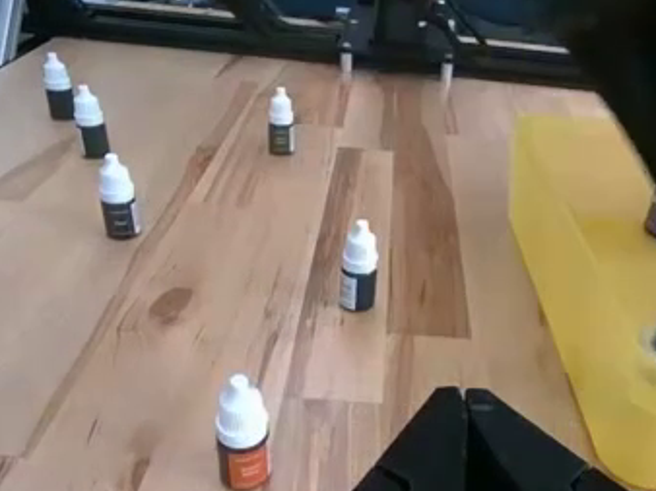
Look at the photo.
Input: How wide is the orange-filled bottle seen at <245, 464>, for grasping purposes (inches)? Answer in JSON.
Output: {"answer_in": 0.7}
